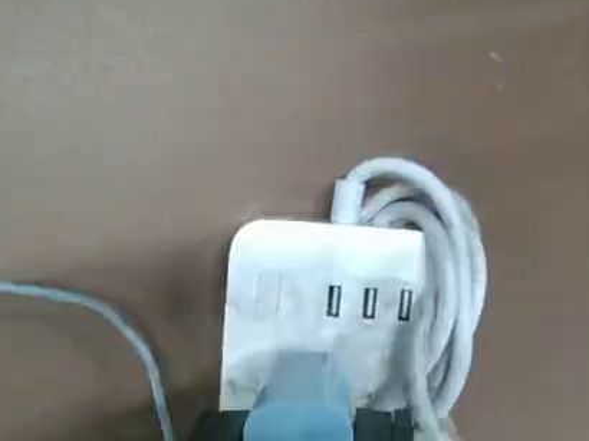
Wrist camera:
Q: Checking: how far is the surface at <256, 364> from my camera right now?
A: 21.0 centimeters
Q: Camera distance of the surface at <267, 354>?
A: 21.0 centimeters
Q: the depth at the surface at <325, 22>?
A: 23.1 centimeters
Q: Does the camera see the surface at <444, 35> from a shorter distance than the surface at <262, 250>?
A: no
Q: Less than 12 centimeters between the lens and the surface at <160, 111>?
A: no
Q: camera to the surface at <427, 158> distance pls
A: 24.8 centimeters
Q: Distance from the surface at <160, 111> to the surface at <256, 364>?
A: 10.2 centimeters
